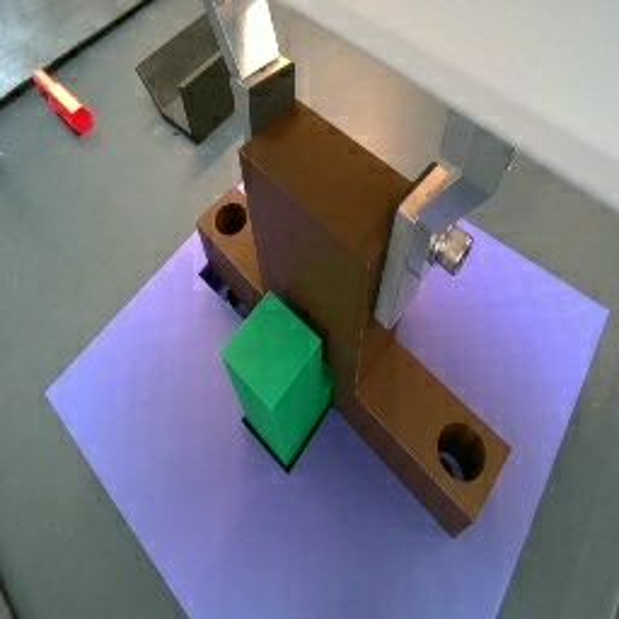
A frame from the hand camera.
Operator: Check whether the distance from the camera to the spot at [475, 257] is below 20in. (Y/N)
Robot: Y.
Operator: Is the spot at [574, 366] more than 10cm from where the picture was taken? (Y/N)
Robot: Y.
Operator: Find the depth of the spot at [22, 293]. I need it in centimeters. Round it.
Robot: 32cm, roughly.
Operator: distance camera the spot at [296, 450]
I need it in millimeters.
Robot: The spot at [296, 450] sits about 186mm away.
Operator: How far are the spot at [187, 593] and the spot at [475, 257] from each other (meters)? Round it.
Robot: It's about 0.21m.
